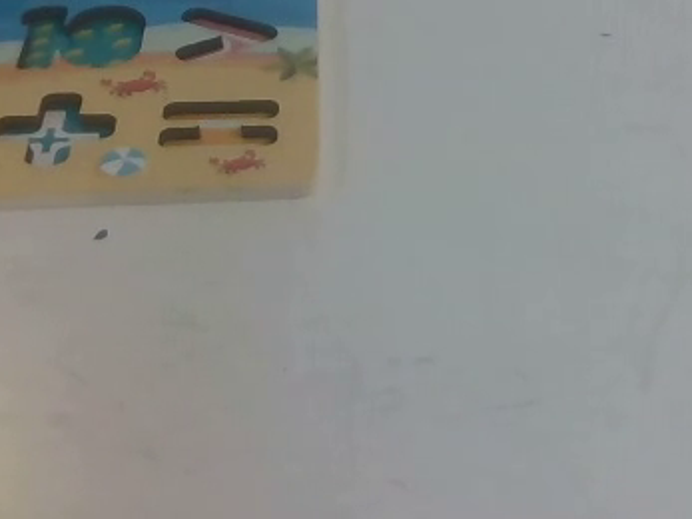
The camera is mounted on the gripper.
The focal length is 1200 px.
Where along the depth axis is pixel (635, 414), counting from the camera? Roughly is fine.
It's about 28 cm away.

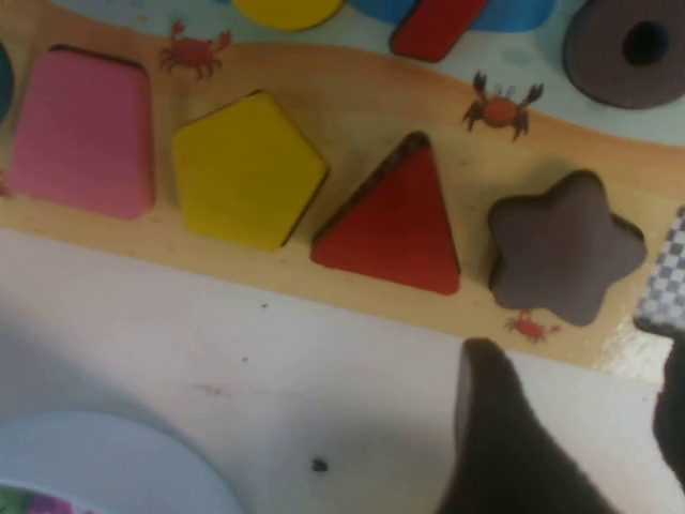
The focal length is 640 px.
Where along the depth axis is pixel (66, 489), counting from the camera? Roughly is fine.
It's about 15 cm away.

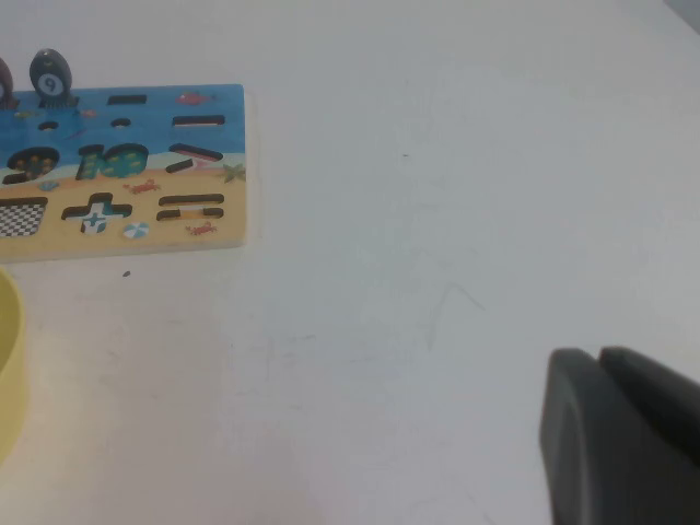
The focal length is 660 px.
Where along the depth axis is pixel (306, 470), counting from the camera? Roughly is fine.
It's about 25 cm away.

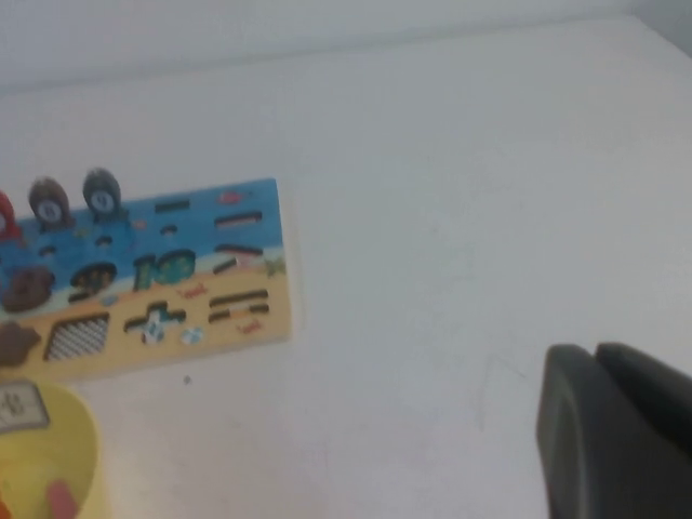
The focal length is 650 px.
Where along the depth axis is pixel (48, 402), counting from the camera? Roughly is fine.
It's about 29 cm away.

